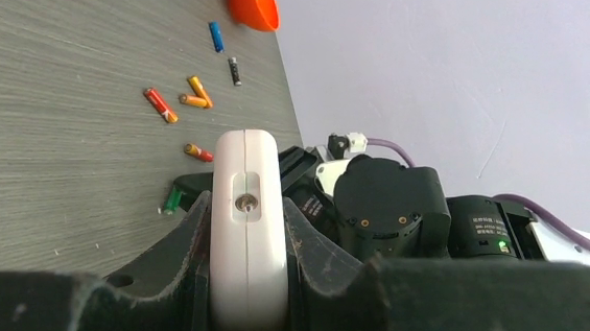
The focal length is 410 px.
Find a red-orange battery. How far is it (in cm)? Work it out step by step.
Location: (152, 94)
Edges: (147, 89), (175, 121)
Span in the image = sqrt((175 - 147)**2 + (121 - 89)**2) = 43 px
Real span ~ 4.3 cm
Depth = focal length * real span / span in the image = 410 * 4.3 / 43 = 41.0 cm
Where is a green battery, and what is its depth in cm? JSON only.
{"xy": [170, 206], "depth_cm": 37.5}
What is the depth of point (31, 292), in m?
0.033
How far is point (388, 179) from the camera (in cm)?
26.0
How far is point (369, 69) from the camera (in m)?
0.843
